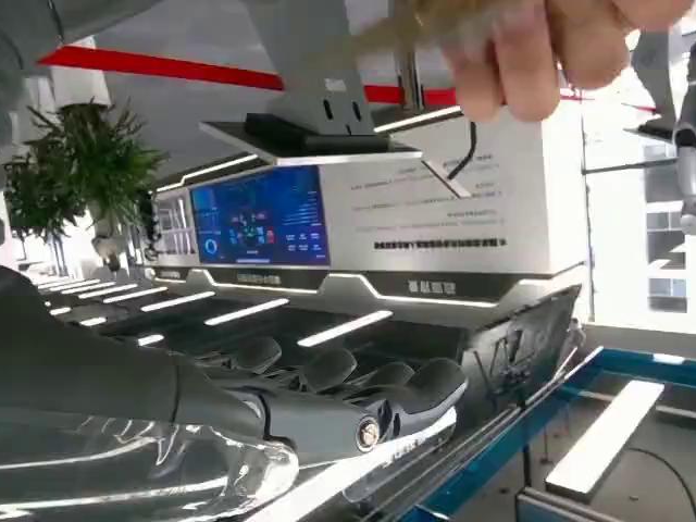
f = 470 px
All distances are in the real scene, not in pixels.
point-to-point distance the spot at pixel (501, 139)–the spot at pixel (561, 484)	12.7 ft.
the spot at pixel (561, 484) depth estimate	7.7 ft.
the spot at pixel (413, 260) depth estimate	21.0 ft.
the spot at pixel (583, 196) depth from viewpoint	18.9 ft.
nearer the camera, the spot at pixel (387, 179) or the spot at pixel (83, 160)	The spot at pixel (83, 160).
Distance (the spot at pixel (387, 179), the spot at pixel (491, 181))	4.8 ft.
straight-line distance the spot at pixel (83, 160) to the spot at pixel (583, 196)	17.5 ft.
